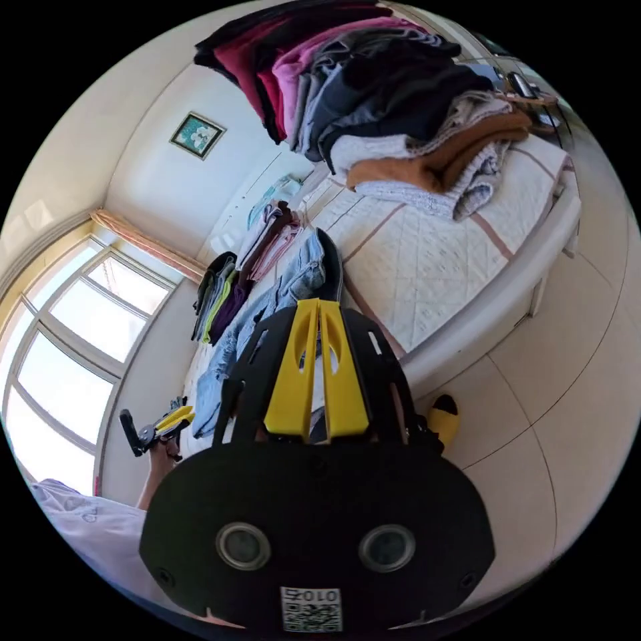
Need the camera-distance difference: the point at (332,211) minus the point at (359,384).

Roughly 49 cm.

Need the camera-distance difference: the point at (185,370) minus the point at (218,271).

Roughly 74 cm.

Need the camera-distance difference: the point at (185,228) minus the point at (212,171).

Roughly 41 cm.

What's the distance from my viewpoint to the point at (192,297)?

About 216 cm from the camera.

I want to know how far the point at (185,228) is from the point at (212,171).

About 89 cm apart.

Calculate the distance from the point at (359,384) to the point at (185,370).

Around 205 cm.

